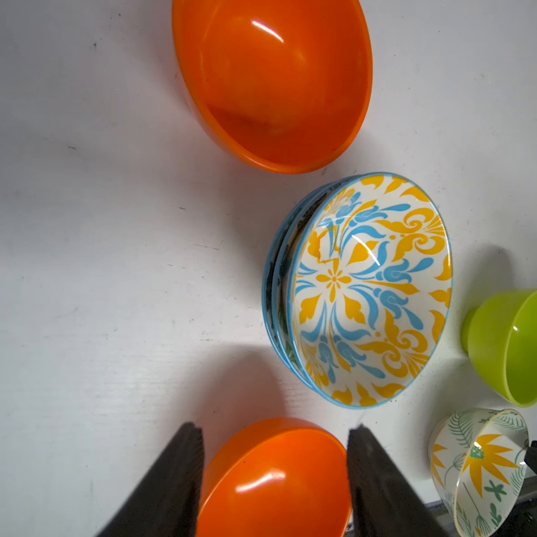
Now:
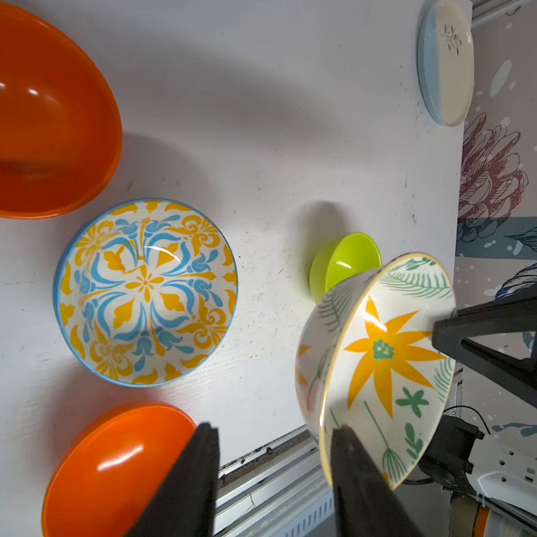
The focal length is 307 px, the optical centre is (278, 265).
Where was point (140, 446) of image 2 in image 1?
[276, 475]
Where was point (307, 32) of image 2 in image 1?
[515, 48]
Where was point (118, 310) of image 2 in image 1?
[304, 303]
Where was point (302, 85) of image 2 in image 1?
[499, 103]
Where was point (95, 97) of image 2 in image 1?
[350, 55]
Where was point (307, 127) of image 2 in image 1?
[495, 151]
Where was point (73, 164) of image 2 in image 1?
[297, 128]
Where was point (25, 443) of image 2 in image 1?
[166, 430]
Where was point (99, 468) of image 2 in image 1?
[234, 488]
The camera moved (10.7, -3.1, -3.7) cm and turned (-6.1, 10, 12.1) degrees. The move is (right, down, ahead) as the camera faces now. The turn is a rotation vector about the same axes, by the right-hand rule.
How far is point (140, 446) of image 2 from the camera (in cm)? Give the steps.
Same point in image 1: (276, 475)
Lens distortion: small, but non-square pixels can throw off triangulation
Estimated depth ≈ 26.7 cm
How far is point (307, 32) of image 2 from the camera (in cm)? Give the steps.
Same point in image 1: (515, 48)
Lens distortion: small, but non-square pixels can throw off triangulation
Estimated depth ≈ 37.6 cm
